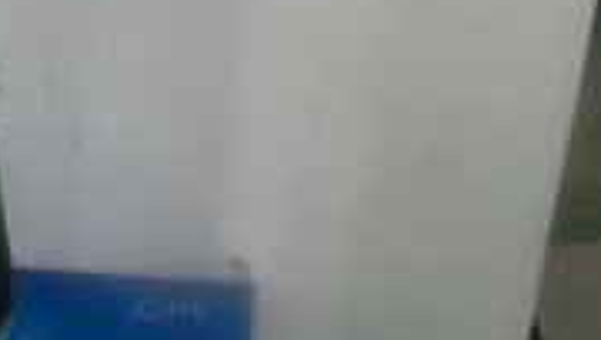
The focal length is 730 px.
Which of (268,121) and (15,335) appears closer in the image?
(15,335)

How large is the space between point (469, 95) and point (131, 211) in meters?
0.16

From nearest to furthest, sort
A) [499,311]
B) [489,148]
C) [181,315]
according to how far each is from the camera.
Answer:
[181,315], [489,148], [499,311]

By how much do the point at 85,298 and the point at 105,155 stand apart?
6.3 centimetres

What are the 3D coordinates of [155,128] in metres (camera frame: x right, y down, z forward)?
(-0.064, -0.019, 0.318)

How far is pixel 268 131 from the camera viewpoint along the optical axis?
0.32m

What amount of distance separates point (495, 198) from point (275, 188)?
10.3 centimetres

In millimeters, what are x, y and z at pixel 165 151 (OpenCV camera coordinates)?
(-60, -8, 323)

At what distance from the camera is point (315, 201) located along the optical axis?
33.5 cm

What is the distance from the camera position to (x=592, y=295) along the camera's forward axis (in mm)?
1035

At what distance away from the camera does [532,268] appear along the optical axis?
354mm

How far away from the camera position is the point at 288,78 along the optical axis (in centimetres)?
31.5

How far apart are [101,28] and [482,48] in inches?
6.46

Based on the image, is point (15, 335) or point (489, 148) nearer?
point (15, 335)

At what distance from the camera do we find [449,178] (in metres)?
0.34

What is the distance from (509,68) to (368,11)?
6.8cm

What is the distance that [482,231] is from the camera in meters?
0.34

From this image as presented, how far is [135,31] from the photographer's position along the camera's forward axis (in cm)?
30.4

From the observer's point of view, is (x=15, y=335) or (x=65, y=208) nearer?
(x=15, y=335)

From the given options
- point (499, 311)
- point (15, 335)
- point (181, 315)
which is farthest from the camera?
point (499, 311)

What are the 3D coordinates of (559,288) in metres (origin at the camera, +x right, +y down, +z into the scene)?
(0.360, 0.164, 1.020)

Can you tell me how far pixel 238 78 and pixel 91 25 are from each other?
0.216 ft

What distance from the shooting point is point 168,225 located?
1.095ft
